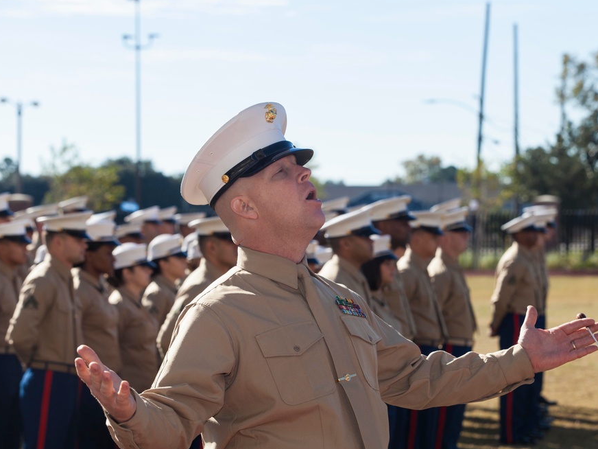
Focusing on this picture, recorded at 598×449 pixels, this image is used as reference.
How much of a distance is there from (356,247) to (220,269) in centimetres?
118

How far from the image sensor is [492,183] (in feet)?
117

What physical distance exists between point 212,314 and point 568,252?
30434mm

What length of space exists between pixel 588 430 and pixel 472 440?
1.24 m

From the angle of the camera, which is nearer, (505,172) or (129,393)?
(129,393)

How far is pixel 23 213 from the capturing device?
1095cm

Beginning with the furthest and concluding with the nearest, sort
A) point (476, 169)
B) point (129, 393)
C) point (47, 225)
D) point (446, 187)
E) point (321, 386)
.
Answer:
point (446, 187) > point (476, 169) > point (47, 225) > point (321, 386) > point (129, 393)

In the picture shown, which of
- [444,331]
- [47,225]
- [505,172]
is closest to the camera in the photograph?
[47,225]

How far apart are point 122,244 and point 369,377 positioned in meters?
5.26

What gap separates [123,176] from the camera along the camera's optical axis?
39018 millimetres

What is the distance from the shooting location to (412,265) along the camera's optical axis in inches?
310

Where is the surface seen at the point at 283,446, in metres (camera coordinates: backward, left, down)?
(-2.34, 0.04, 0.64)

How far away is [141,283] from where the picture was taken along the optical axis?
7.16 m

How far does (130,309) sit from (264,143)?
4.54m

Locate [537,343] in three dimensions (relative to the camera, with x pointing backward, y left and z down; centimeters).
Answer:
(-274, -81, 40)

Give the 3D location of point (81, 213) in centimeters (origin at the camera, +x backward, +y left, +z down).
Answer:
(-635, 169, -8)

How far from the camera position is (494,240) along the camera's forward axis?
33.1m

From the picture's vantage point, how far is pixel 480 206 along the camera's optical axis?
35.5 metres

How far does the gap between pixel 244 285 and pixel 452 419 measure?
5475mm

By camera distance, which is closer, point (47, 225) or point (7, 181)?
point (47, 225)

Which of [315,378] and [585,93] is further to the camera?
[585,93]

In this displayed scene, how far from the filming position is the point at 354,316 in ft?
8.84

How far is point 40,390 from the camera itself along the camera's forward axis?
581cm
